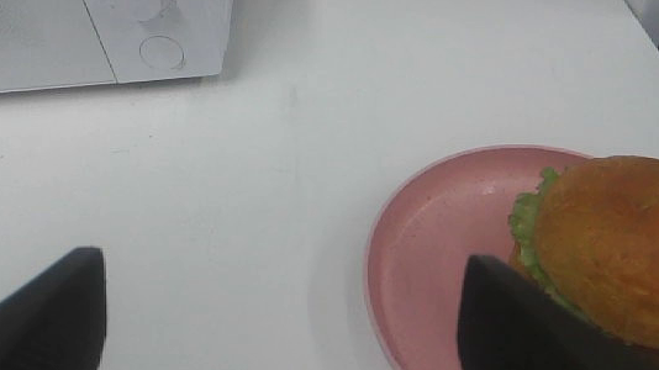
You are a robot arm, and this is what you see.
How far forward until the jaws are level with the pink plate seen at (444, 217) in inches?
10.7 inches.
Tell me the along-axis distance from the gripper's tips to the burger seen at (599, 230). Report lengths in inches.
5.3 inches.
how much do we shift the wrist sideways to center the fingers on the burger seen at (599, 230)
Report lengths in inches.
Right by 5.5 inches.
